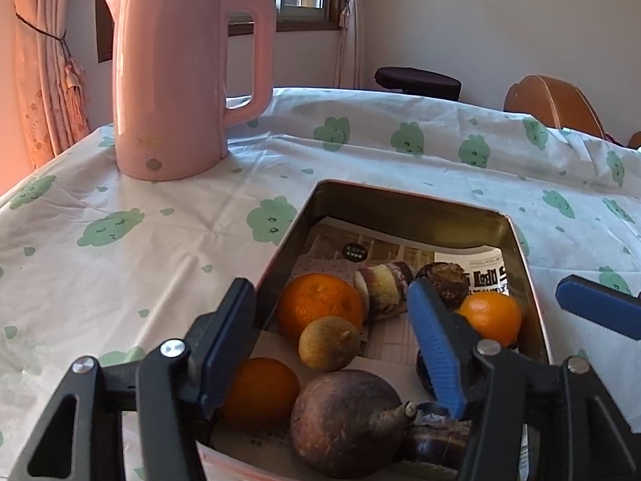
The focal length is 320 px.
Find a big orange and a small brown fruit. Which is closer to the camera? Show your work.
Big orange: pixel (314, 295), depth ≈ 15.7 cm
Small brown fruit: pixel (329, 343), depth ≈ 12.4 cm
Comparison: 12.4 < 15.7
Closer: small brown fruit
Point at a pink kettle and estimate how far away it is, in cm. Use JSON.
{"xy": [170, 24], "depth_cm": 24.6}
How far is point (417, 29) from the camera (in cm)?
216.4
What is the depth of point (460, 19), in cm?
199.9
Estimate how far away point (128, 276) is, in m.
0.195
